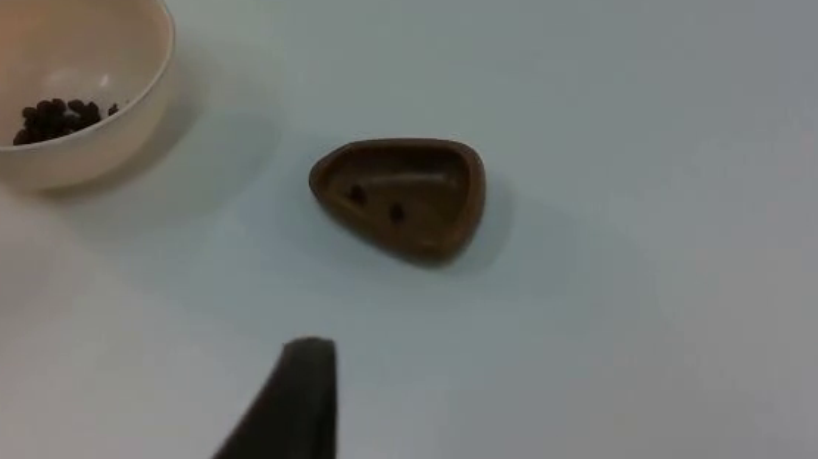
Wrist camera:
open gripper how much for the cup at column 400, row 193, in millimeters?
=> 88 millimeters
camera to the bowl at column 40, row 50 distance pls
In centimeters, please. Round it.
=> 55 centimeters
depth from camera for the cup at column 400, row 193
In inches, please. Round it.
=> 19 inches
